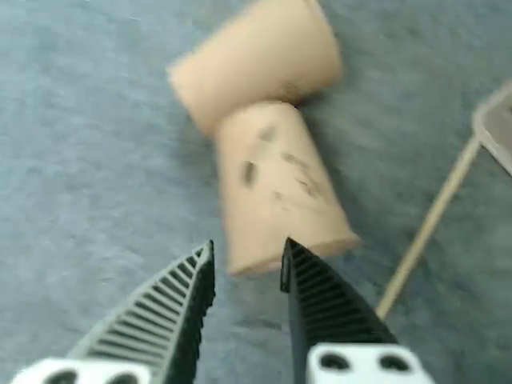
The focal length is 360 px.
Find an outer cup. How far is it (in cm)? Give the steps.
Position in the image: (276, 52)
Endpoints: (180, 100), (328, 25)
Span in the image = sqrt((328 - 180)**2 + (100 - 25)**2) = 166 px
Actual span ~ 8.3 cm
Depth = focal length * actual span / span in the image = 360 * 8.3 / 166 = 18.0 cm
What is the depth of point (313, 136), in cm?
23.0
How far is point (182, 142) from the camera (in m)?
0.231
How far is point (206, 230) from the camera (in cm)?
22.3
